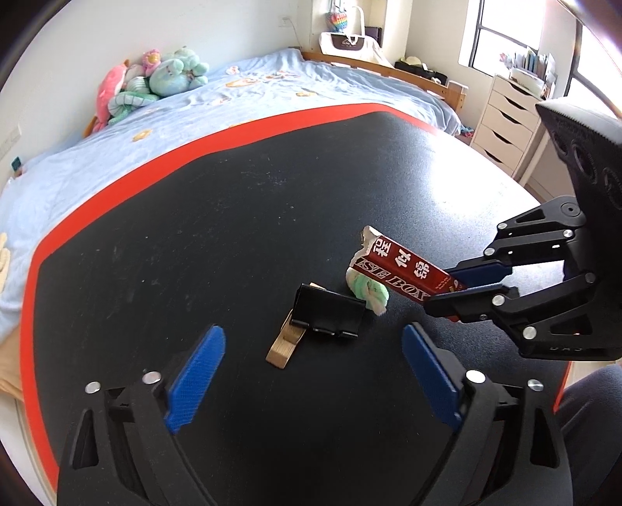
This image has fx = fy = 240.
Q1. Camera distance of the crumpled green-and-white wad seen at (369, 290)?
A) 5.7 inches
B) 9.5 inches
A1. A

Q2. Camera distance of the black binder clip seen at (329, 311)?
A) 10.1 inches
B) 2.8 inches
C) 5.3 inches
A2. C

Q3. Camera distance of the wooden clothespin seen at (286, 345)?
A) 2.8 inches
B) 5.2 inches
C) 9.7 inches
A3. B

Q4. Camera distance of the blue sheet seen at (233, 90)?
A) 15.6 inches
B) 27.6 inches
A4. B

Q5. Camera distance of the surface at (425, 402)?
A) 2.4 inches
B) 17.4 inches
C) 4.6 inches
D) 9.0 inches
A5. C

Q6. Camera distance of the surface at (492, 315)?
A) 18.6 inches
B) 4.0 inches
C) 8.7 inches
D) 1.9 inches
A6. B

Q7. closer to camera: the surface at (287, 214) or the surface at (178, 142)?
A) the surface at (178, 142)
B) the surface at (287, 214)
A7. B

